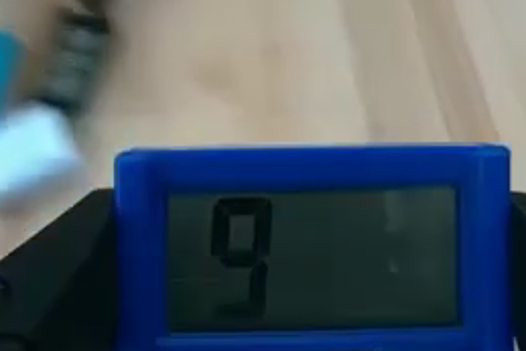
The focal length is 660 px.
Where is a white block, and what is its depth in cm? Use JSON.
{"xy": [21, 153], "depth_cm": 31.9}
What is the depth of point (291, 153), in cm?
9.6
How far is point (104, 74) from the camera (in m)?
0.367
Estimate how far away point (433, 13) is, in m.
0.393
